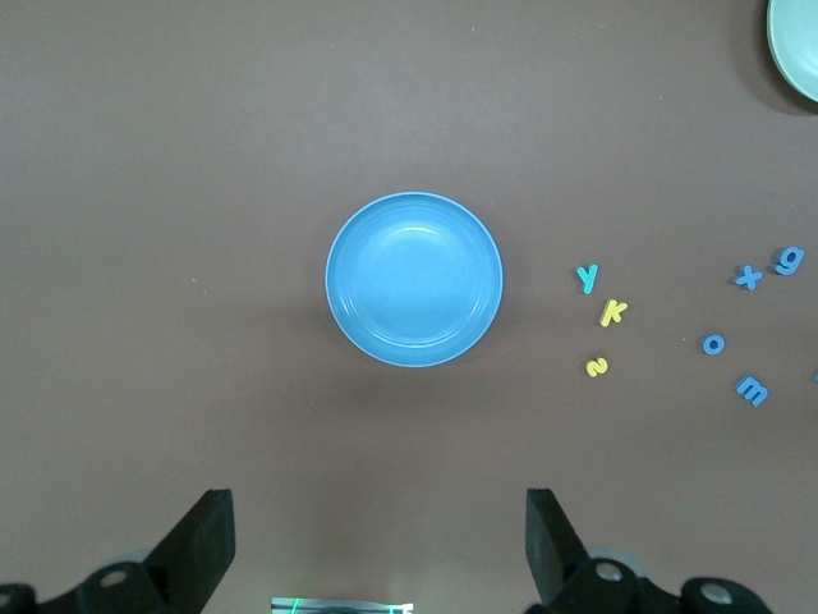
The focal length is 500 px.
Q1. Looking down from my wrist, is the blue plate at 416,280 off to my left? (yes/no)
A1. No.

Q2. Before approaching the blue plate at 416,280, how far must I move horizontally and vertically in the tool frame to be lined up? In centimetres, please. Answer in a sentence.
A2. The alignment correction needed for the blue plate at 416,280 in the tool frame is 1.3 cm right and 6.3 cm up.

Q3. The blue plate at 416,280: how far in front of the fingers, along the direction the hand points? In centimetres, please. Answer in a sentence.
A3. The forward distance from the fingertips along the approach axis to the blue plate at 416,280 is 41.2 cm.

